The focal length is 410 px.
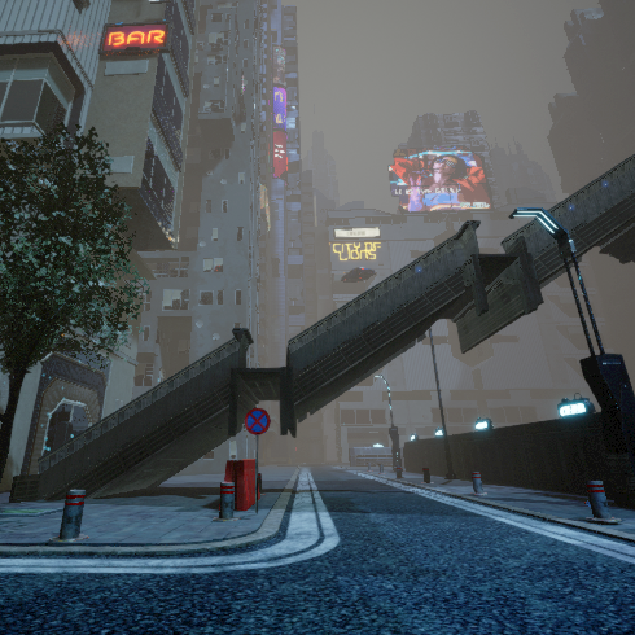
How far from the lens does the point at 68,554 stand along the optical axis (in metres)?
4.62

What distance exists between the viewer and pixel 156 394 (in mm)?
11048

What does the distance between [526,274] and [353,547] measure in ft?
29.7

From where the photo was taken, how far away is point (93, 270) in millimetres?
7458

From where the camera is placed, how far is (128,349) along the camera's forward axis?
2287 centimetres

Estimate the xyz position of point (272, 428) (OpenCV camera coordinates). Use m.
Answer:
(-6.35, 14.81, 56.74)

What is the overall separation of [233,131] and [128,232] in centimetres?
2233

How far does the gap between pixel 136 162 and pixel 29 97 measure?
15.6 ft

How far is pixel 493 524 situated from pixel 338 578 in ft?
13.7

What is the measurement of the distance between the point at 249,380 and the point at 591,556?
830 cm

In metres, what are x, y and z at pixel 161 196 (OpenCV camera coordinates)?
(-8.48, -6.56, 21.26)

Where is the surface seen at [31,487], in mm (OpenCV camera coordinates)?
(-7171, 4242, 9984)

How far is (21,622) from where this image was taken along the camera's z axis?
8.73ft

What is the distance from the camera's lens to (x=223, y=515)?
22.6ft

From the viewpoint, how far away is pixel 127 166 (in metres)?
17.4

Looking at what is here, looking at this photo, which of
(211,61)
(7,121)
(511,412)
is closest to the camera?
(7,121)

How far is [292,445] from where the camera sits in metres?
70.7

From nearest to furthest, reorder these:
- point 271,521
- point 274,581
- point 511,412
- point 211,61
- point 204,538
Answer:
point 274,581 → point 204,538 → point 271,521 → point 211,61 → point 511,412

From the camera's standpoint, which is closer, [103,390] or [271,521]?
[271,521]

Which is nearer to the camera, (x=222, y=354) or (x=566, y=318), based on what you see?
(x=222, y=354)

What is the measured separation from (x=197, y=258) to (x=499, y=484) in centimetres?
2773

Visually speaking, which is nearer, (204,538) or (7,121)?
(204,538)

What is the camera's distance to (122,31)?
19.9 m
